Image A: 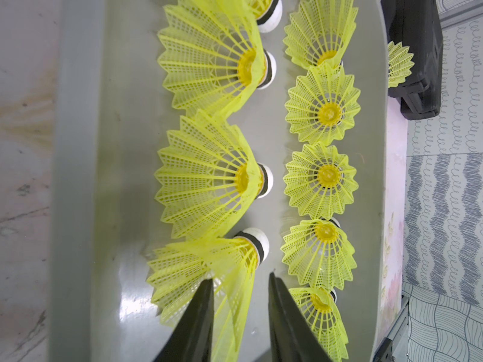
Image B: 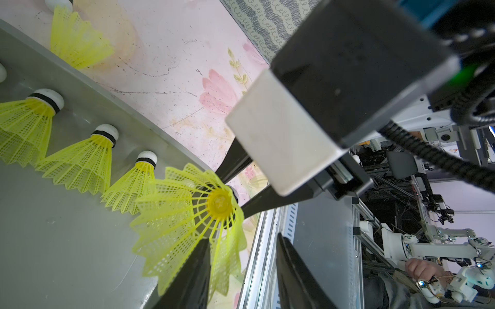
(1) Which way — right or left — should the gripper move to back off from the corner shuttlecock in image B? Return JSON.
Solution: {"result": "right"}
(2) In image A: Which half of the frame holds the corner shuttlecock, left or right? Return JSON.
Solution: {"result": "right"}
